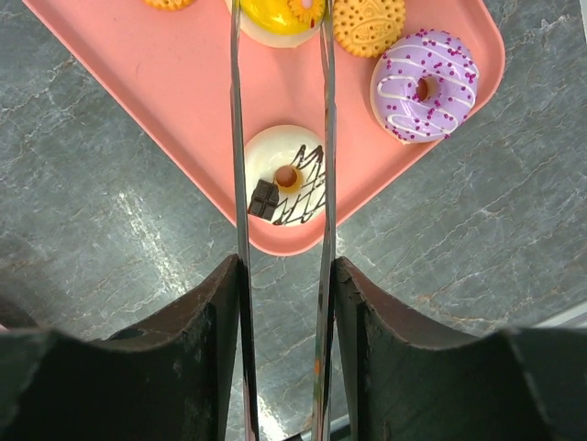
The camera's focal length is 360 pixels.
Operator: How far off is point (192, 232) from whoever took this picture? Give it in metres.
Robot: 0.264 m.
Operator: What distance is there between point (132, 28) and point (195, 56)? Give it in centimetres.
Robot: 4.1 cm.
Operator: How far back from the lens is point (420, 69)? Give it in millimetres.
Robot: 217 mm.
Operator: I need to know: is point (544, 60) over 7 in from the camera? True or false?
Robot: True.
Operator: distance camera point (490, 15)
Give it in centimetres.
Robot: 24.7 cm.
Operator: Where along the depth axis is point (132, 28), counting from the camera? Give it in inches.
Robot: 8.7 in.
